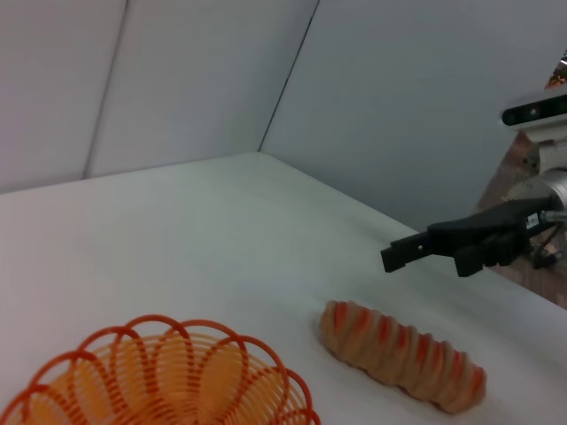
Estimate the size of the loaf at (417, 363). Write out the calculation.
Real span ≈ 13.5 cm
Opposite edges: (320, 320), (485, 394)
Span in pixels = √((485 − 320)² + (394 − 320)²) = 181 px
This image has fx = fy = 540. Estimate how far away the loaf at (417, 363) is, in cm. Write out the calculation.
Depth = focal length × real span ÷ span in pixels = 540 × 13.5 ÷ 181 = 40.3 cm
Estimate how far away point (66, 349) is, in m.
0.332
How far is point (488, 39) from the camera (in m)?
0.735
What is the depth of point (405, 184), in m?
0.829
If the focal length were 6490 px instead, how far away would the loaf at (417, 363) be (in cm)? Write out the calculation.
Depth = focal length × real span ÷ span in pixels = 6490 × 13.5 ÷ 181 = 484.1 cm
